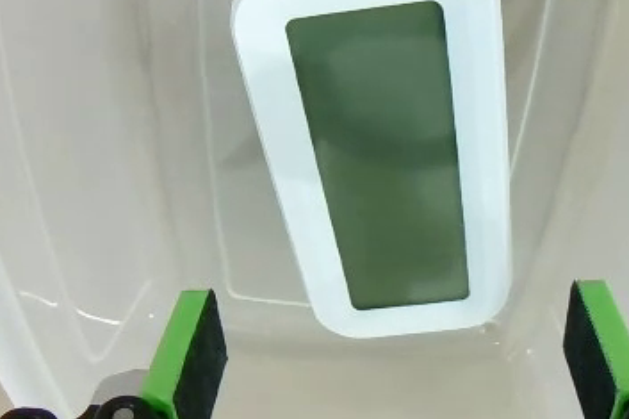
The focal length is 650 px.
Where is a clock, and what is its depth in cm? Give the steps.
Location: (371, 198)
Endpoints: (259, 136), (504, 114)
Size in the image = sqrt((504 - 259)**2 + (136 - 114)**2) = 246 px
Physical size ~ 6.9 cm
Distance from the camera = focal length * physical size / size in the image = 650 * 6.9 / 246 = 18.2 cm
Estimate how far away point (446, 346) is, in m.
0.295
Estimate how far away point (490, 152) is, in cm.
18.3
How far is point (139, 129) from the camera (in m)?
0.237
